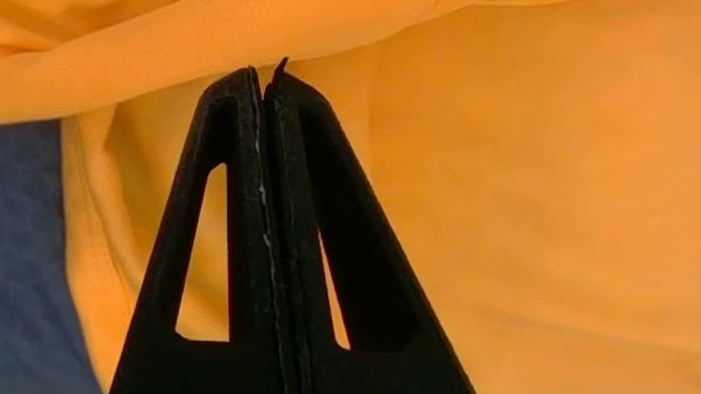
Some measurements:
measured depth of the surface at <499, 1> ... 176mm
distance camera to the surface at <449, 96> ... 201mm
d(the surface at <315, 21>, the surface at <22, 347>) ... 125mm
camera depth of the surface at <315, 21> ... 147mm
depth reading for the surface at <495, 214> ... 218mm
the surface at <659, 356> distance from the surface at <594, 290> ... 32mm
